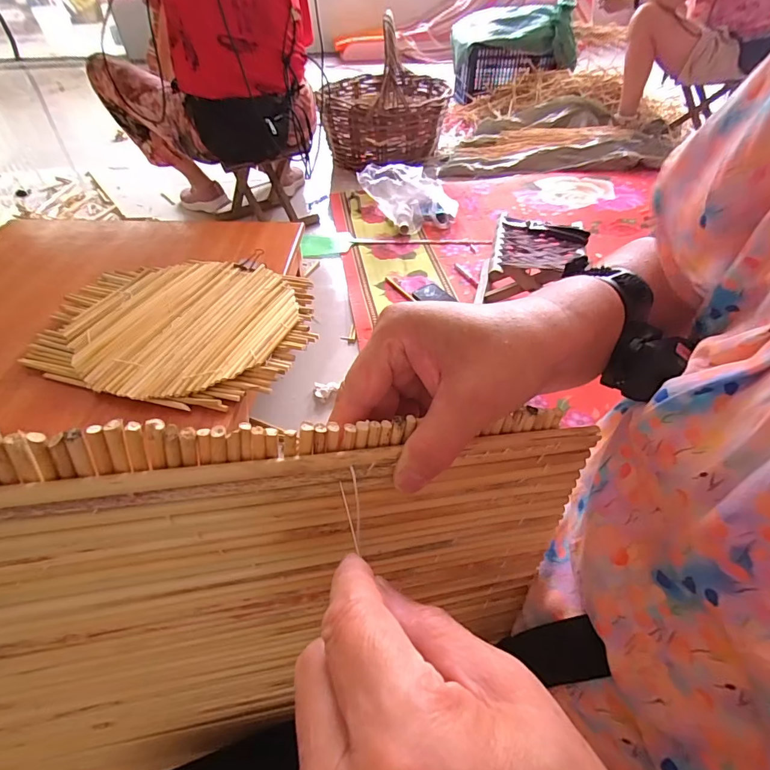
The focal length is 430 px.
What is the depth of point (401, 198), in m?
1.302
